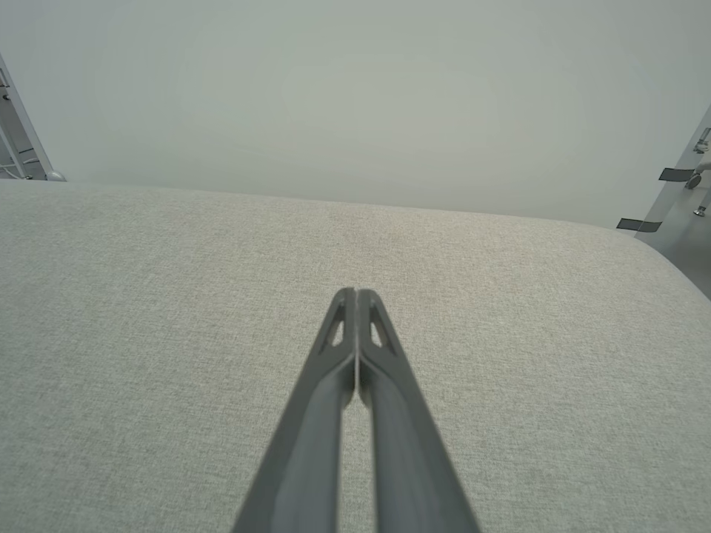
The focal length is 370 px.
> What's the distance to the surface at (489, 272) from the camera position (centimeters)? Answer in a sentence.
The camera is separated from the surface at (489, 272) by 35.8 cm.
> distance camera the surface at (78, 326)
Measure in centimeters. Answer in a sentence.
The surface at (78, 326) has a depth from the camera of 26.7 cm.
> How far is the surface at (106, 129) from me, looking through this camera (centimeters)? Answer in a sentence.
The surface at (106, 129) appears at a camera distance of 67.9 cm.
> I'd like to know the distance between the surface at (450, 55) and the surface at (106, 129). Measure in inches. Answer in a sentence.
The real-world distance between the surface at (450, 55) and the surface at (106, 129) is approximately 25.3 in.
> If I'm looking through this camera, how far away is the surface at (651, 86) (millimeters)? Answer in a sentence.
Relative to the camera, the surface at (651, 86) sits at a depth of 489 mm.
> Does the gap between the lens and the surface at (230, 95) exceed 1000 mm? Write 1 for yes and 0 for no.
0
